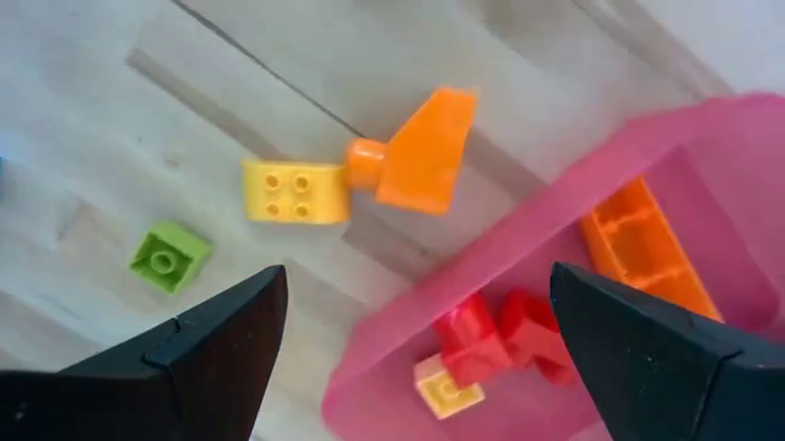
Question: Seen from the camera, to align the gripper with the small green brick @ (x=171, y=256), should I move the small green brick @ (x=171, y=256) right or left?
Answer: Right.

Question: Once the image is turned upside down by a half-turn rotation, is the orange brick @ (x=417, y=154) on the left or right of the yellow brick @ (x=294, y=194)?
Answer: Left.

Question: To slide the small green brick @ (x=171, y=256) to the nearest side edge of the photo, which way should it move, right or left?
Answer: Left.

